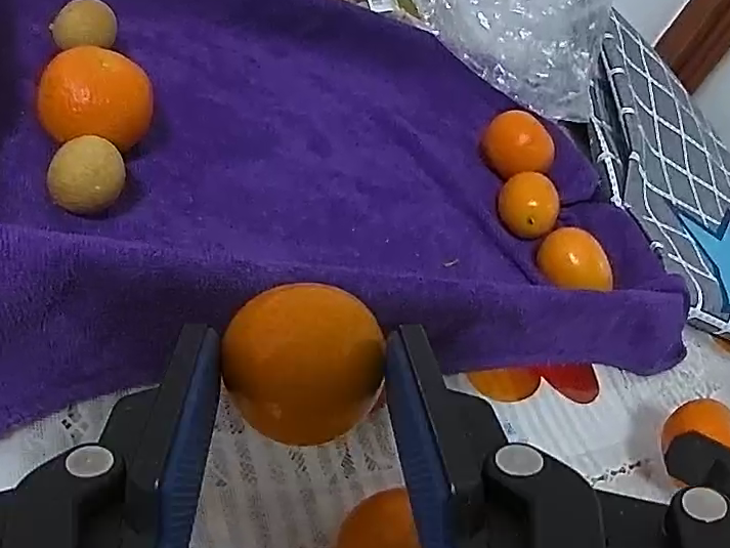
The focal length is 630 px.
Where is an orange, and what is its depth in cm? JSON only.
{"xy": [304, 363], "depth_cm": 11.2}
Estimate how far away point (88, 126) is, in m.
0.194
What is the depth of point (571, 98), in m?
0.382
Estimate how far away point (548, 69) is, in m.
0.400
